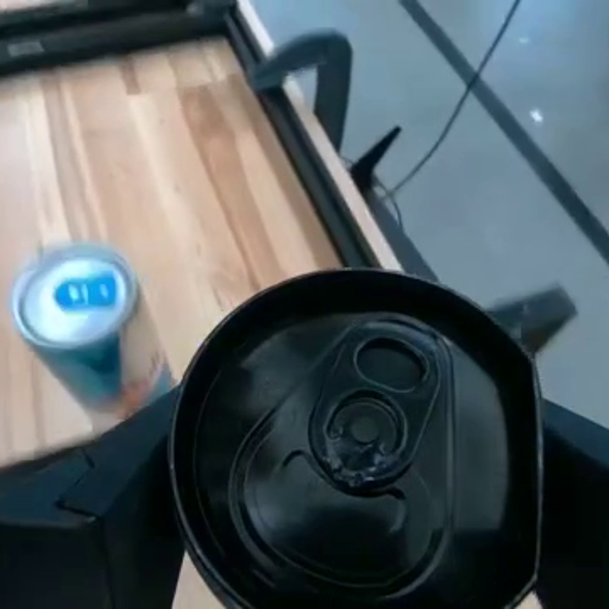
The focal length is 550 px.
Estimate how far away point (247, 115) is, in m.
0.477
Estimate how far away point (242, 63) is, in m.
0.503
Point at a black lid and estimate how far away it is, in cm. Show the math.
Pixel: (356, 454)
Edge pixels: (173, 438), (538, 438)
Apparent size = 538 - 173 = 365 px
Actual size ≈ 5.4 cm
Distance = focal length * actual size / apparent size = 550 * 5.4 / 365 = 8.1 cm
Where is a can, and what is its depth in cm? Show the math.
Pixel: (80, 313)
Edge pixels: (42, 361), (141, 297)
Apparent size = sqrt((141 - 42)^2 + (361 - 297)^2) = 118 px
Actual size ≈ 4.9 cm
Distance = focal length * actual size / apparent size = 550 * 4.9 / 118 = 22.8 cm
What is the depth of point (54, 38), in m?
0.497
